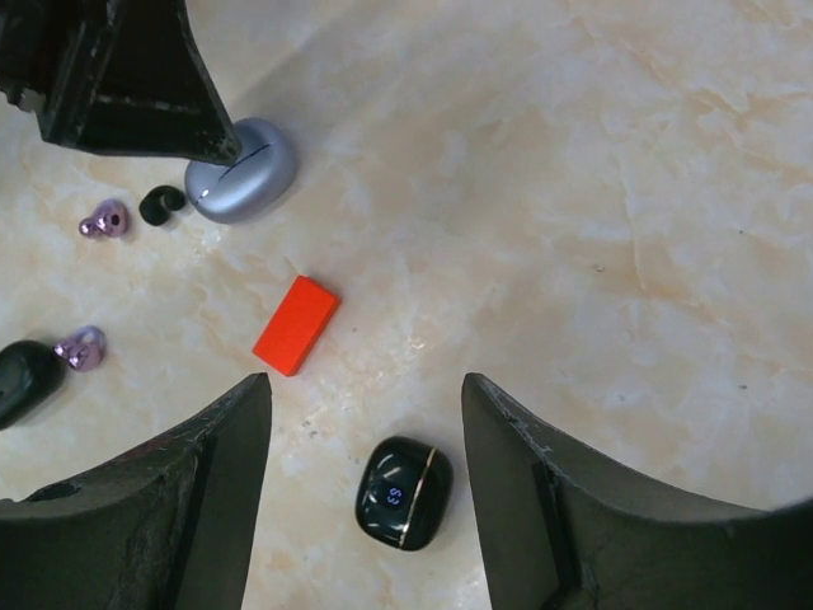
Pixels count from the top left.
| forward distance from the fingertips along the approach axis to the purple earbud at (106, 223) (centimetres) | 16.8 |
| the purple earbud at (106, 223) L/R of the fingertips | left |
